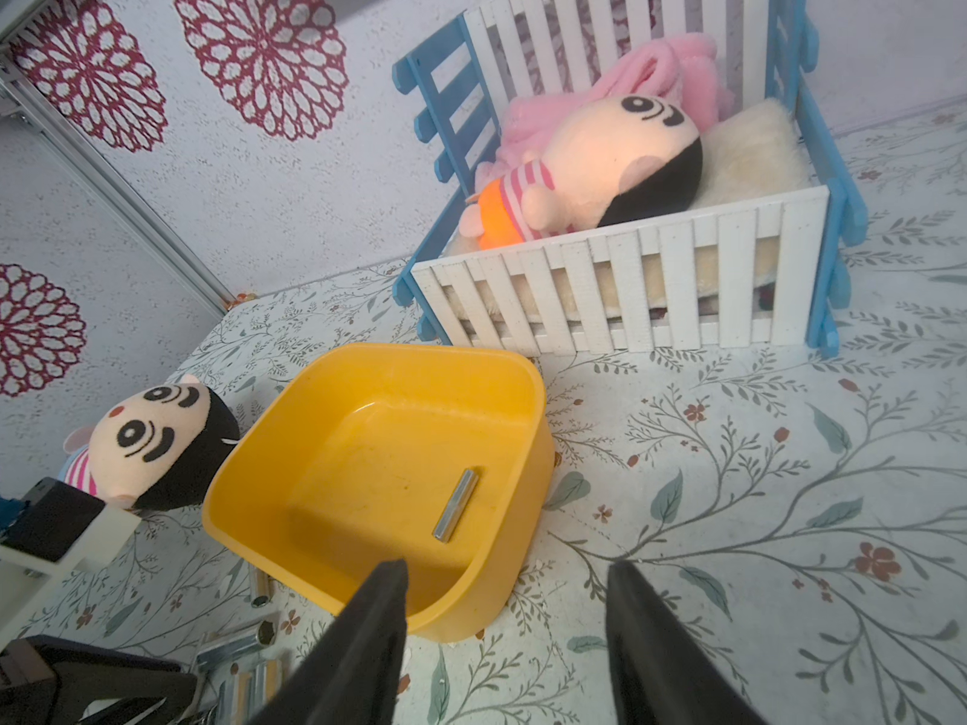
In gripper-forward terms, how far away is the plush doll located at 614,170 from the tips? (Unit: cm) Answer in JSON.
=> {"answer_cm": 23}
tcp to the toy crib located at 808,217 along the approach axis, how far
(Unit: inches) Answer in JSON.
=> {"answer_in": 6}
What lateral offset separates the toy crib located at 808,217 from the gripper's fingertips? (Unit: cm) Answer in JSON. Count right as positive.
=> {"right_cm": 16}
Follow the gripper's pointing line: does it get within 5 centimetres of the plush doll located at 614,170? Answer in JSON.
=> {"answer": false}
